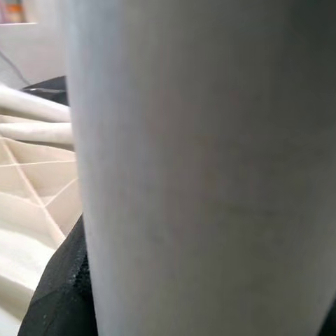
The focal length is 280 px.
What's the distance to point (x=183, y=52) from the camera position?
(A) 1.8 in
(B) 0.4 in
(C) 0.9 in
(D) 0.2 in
A

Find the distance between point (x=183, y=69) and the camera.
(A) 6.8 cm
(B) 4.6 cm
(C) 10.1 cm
B

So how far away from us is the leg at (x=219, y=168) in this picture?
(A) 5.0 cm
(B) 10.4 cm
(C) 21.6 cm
A

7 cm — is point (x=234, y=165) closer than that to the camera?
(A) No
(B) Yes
B

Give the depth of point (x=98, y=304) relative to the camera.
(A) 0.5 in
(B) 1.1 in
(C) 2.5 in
C

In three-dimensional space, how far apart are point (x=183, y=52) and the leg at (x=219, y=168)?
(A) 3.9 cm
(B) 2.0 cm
B

